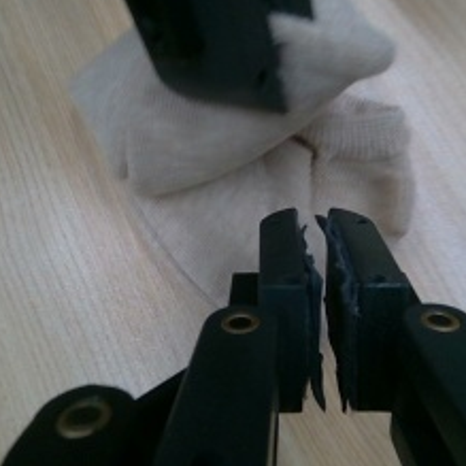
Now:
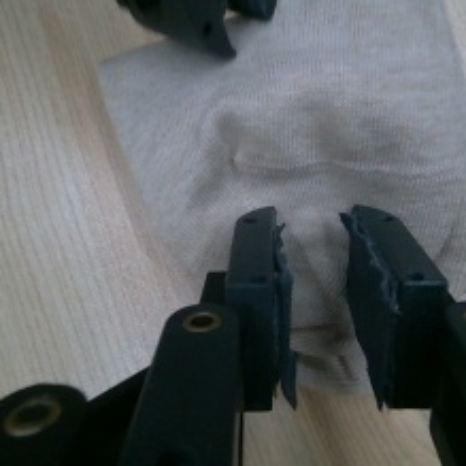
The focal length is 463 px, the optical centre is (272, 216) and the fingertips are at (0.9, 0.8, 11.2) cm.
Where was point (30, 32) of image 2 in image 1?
[19, 89]
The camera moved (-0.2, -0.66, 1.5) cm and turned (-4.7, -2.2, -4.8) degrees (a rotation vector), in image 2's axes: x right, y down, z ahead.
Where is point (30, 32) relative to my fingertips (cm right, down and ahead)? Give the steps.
In image 1: (19, 89)
Lens distortion: small
Without the rotation = (19, 89) rotated by (4.7, 2.2, 4.8) degrees = (48, 30)
Parallax in x = 48 − 30 = 18 px
Pixels from centre = 48 − 272 = -224 px
Depth = (focal length × move right − pixels from centre × move ahead) ÷ parallax = (463 × (-0.2) − (-224) × 1.5) ÷ 18 = (-92.6 − (-336)) ÷ 18 = 243.4 ÷ 18 = 13.5 cm
Right of the camera = (x − centre x) × depth ÷ focal length = (30 − 272) × 13.5 ÷ 463 = -7.1 cm
Down from the camera = (y − centre y) × depth ÷ focal length = (32 − 216) × 13.5 ÷ 463 = -5.4 cm
From the fingertips = (right, down, depth) − fingertips = (-7.1, -5.4, 13.5) − (0.9, 0.8, 11.2) = (-8.0, -6.2, 2.3) cm
Between the fingers? no
